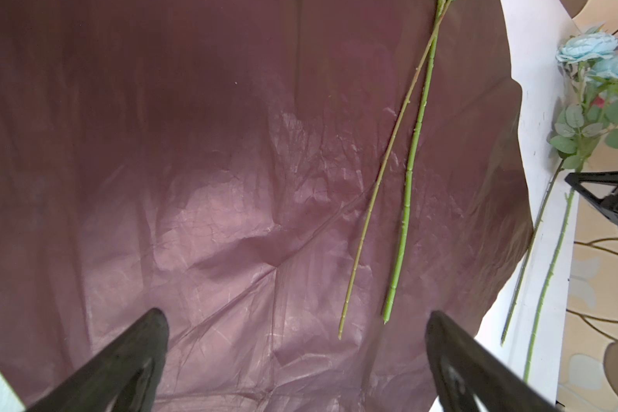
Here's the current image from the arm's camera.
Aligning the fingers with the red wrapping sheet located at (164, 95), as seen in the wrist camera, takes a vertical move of fifty-nine millimetres up.
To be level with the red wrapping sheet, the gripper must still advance one hundred two millimetres.
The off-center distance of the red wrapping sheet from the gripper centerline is seventy-eight millimetres to the left.
